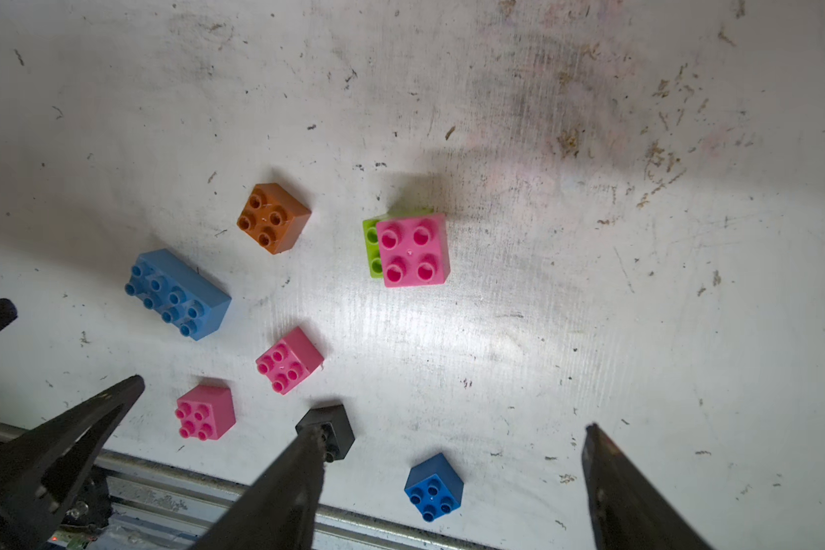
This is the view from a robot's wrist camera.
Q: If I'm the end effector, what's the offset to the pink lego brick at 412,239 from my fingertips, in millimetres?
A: Left 21 millimetres; up 24 millimetres; forward 86 millimetres.
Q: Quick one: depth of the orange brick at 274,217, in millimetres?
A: 212 millimetres.
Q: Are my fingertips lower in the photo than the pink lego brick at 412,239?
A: Yes.
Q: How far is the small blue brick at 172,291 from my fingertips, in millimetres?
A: 243 millimetres.
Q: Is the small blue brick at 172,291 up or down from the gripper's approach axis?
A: Down.
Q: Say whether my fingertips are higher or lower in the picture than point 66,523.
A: Higher.
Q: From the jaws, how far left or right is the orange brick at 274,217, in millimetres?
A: Left 116 millimetres.
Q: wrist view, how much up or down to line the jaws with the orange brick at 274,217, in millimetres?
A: Up 17 millimetres.
